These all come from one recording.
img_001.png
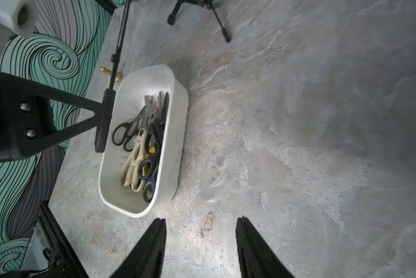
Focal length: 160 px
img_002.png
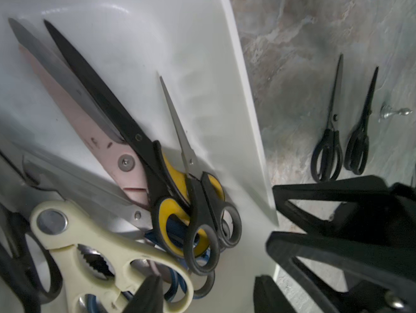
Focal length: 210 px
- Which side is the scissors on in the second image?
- Right.
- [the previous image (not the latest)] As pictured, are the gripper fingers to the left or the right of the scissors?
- Right.
